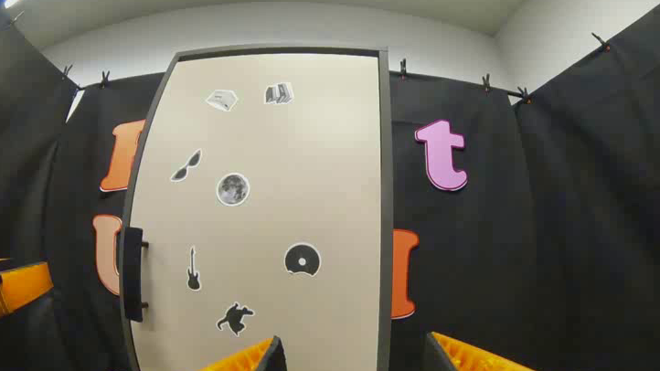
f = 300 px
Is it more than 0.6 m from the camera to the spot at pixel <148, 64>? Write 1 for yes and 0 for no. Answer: 1
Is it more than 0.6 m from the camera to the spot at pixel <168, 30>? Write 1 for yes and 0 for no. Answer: 1
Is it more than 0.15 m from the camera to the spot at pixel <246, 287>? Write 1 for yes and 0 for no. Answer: 1
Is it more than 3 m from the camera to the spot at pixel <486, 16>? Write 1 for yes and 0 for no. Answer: 0
